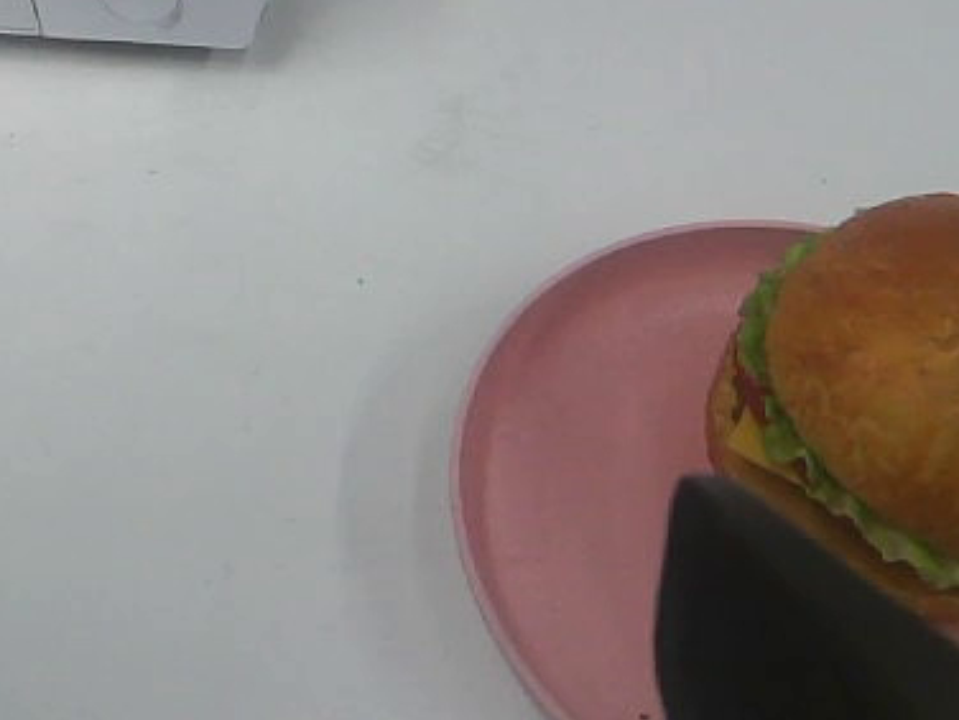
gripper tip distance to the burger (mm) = 235
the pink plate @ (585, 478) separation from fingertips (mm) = 291
